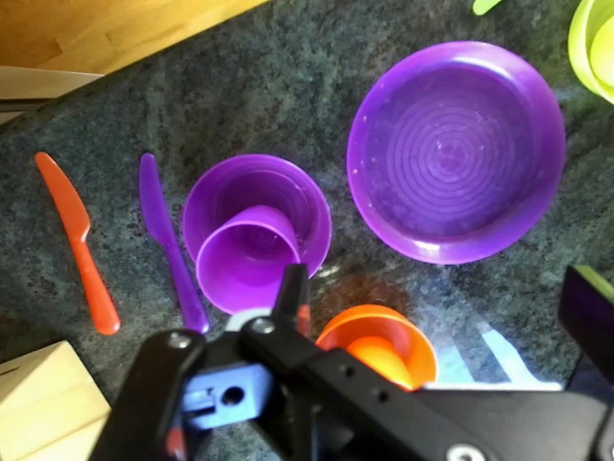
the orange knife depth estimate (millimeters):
433
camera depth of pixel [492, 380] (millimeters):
472
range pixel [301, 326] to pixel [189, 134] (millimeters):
314
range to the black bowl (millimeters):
Not visible
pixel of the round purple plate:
[453, 153]
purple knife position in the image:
[158, 221]
